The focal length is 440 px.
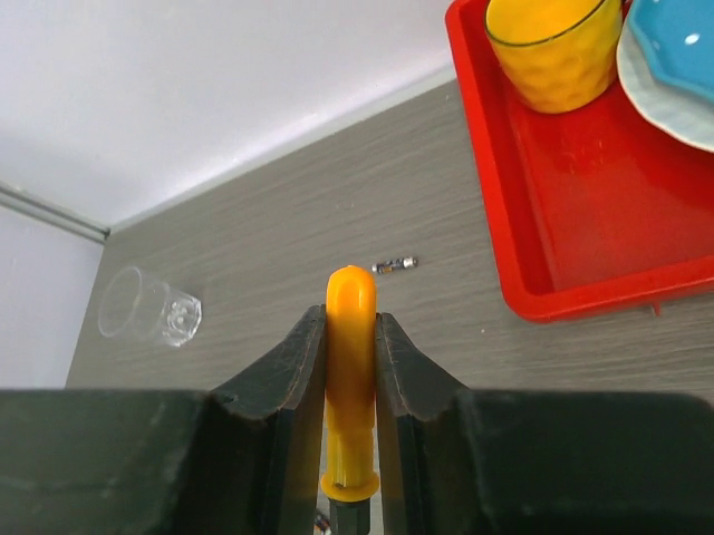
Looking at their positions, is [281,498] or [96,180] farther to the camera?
[96,180]

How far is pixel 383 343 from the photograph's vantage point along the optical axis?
10.8 cm

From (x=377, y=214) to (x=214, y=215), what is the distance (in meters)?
0.273

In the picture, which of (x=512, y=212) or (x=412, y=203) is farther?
(x=412, y=203)

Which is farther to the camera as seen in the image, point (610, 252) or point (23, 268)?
point (23, 268)

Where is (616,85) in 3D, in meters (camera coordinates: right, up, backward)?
(0.202, 0.142, -0.338)

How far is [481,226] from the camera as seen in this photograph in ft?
1.206

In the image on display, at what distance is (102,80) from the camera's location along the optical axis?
492 millimetres

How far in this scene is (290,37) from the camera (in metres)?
0.434

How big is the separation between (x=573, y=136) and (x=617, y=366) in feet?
0.591

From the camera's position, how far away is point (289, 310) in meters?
0.459

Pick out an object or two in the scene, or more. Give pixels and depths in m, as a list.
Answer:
- red tray [580,223]: 0.319 m

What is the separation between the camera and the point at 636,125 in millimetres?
320

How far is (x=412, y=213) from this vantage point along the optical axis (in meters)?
0.412

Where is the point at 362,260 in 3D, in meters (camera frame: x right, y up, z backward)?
(0.003, 0.007, -0.427)

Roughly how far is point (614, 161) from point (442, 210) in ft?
0.454

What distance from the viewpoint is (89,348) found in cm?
67.2

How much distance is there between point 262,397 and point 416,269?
0.323 m
